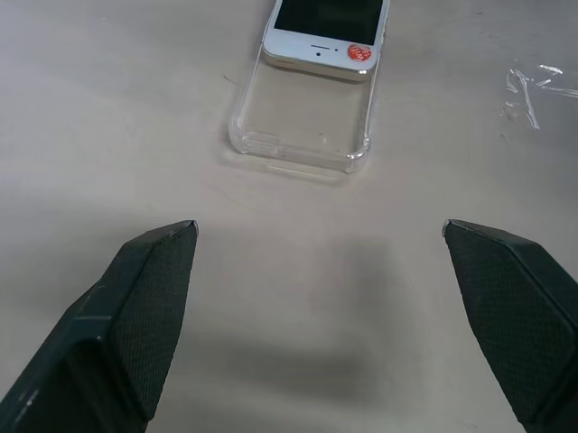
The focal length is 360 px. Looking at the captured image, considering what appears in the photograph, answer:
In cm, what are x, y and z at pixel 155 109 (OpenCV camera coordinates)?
(-5.8, -4.7, 15.4)

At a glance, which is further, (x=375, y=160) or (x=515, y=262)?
(x=375, y=160)

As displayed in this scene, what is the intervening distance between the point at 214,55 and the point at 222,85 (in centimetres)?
2.0

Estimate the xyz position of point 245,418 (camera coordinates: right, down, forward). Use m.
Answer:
(-0.013, 0.058, 0.101)

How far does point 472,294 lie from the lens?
3.37 inches

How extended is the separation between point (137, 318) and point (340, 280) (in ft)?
0.24

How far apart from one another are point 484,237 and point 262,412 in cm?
7.7

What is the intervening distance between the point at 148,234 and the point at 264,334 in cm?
5.1

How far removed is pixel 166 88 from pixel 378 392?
149 millimetres

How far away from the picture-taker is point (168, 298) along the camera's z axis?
79 mm

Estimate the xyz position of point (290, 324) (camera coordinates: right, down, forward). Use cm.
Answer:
(0.0, 3.5, 11.6)

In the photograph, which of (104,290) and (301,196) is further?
(301,196)

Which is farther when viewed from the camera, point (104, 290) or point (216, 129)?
point (216, 129)

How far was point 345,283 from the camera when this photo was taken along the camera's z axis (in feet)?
0.40

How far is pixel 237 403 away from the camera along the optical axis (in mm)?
102

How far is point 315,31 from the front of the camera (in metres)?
0.17

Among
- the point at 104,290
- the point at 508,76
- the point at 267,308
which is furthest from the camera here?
the point at 508,76

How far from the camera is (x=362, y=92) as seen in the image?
0.537 feet

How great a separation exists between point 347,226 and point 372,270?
0.02 meters

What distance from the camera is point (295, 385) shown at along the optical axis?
4.22 inches

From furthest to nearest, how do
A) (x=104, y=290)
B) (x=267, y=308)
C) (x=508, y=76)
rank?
1. (x=508, y=76)
2. (x=267, y=308)
3. (x=104, y=290)

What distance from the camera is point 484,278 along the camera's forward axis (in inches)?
3.16

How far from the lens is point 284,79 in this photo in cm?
16.6
